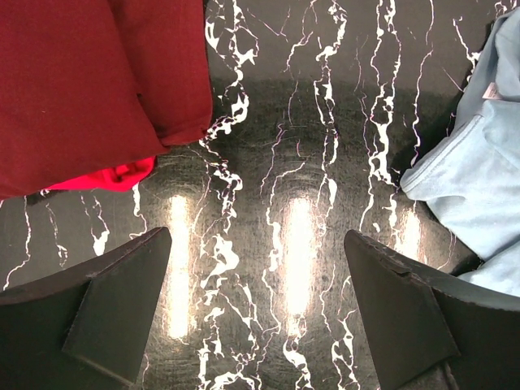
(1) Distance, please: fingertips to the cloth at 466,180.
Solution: about 10.1 inches
